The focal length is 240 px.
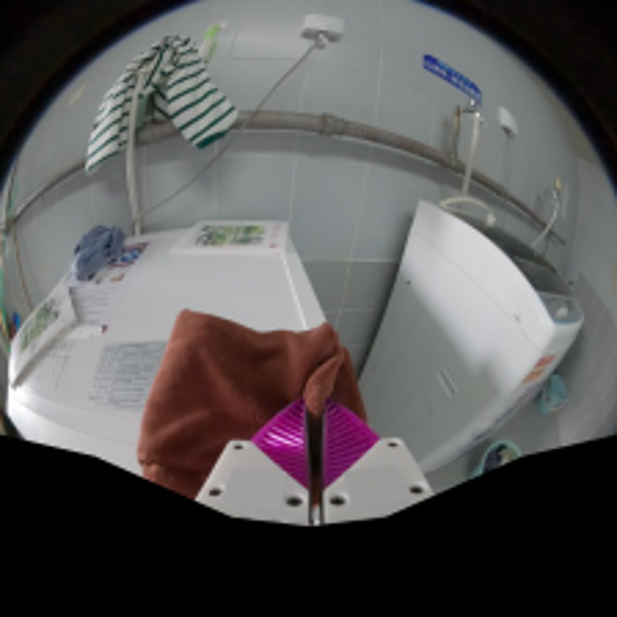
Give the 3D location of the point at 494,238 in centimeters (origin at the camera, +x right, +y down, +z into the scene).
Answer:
(41.2, -15.5, 39.8)

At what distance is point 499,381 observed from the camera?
316 mm

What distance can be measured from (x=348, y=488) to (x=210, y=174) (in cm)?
62.8

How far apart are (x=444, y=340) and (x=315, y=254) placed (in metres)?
0.422

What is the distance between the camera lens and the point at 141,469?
0.412ft

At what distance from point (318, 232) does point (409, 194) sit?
0.308 m

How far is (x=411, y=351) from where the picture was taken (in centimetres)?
61.3

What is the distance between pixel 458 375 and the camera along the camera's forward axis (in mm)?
431

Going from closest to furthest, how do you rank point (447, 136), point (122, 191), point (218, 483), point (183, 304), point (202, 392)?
point (218, 483) < point (202, 392) < point (183, 304) < point (122, 191) < point (447, 136)

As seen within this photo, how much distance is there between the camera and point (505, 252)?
0.327 metres

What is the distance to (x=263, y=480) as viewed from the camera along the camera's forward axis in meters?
0.071

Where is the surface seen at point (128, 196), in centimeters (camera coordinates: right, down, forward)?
(-48.4, -29.6, 44.9)

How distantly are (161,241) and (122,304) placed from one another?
242 mm

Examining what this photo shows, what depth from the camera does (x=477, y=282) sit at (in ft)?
1.258

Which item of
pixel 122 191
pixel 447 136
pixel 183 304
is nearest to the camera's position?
pixel 183 304

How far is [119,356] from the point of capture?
8.45 inches

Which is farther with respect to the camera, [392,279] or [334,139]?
[392,279]

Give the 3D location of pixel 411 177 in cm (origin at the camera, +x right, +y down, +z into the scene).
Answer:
(30.5, -38.6, 59.2)

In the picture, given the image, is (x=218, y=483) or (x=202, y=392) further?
(x=202, y=392)

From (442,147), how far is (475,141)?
164 mm

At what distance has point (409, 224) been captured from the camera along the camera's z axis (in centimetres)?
68.6

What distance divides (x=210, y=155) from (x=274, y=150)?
15.6cm

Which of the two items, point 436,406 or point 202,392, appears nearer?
point 202,392
